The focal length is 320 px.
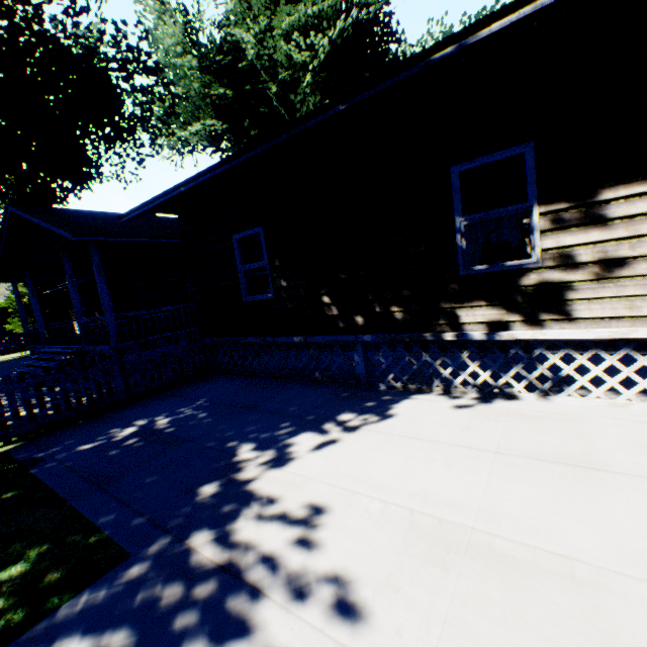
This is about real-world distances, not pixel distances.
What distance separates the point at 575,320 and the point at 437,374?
8.86 feet

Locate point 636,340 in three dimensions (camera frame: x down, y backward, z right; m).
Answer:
(0.21, -4.00, 3.87)

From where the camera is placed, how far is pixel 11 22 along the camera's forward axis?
48.8ft

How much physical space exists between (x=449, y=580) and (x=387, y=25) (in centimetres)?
3921

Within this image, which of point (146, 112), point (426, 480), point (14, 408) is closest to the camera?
point (426, 480)

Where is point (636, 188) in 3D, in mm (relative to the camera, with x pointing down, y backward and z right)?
(-1548, -3711, 3589)

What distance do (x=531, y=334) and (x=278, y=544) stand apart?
407 cm

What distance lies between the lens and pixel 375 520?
2.89 m

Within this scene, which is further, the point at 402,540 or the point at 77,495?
the point at 77,495

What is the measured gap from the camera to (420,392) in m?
5.69

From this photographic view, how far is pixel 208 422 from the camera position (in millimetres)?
5742

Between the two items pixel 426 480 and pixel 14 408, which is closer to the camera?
pixel 426 480

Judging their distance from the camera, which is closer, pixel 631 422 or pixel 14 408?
pixel 631 422

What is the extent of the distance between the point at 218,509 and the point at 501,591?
2.57 meters

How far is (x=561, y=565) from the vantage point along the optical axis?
223 cm

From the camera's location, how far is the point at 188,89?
18484 mm

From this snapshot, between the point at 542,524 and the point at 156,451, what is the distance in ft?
15.9

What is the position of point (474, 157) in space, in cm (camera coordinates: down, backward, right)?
(-235, -457, 214)

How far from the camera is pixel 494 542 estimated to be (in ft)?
8.16

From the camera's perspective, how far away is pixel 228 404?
6.49m

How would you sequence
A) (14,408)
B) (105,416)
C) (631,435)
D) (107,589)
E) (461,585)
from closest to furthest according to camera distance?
(461,585) → (107,589) → (631,435) → (14,408) → (105,416)

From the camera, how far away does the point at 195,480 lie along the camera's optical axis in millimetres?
3934

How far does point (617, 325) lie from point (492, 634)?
3861 millimetres
